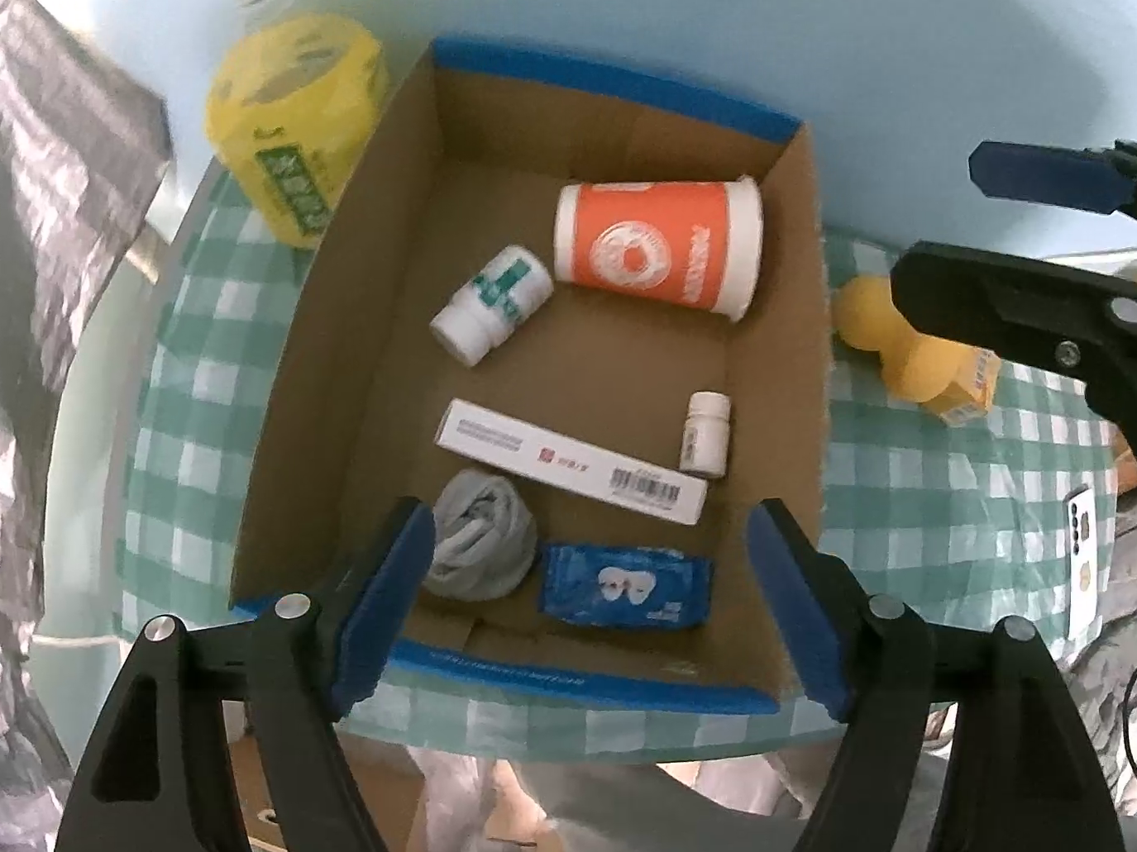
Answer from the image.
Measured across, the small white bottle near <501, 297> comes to 0.04 m.
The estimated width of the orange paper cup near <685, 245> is 0.06 m.
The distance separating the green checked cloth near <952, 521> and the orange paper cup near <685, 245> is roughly 0.29 m.
